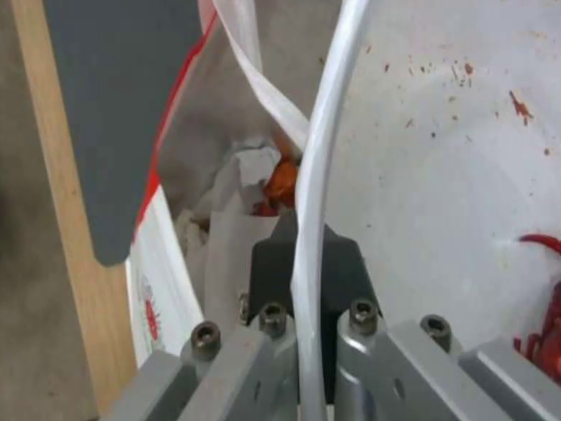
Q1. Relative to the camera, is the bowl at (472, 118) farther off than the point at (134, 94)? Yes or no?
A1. no

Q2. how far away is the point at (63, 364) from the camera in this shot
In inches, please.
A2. about 41.3 inches

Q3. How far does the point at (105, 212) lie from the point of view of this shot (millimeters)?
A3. about 402 millimeters

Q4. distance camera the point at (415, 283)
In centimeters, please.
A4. about 19.1 centimeters

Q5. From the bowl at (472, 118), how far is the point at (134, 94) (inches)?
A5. about 14.9 inches

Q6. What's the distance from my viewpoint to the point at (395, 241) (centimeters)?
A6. about 18.9 centimeters

